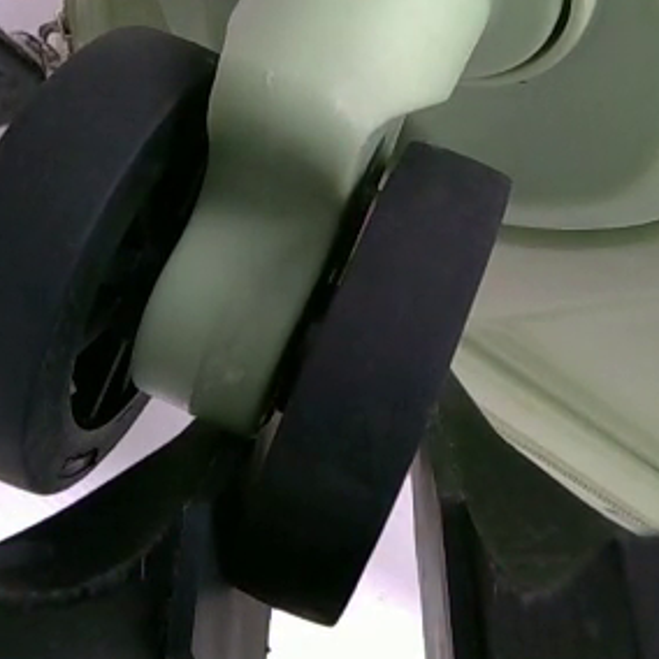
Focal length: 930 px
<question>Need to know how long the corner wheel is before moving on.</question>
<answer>55 mm</answer>
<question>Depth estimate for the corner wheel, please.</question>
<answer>98 mm</answer>
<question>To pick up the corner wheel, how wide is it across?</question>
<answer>16 mm</answer>
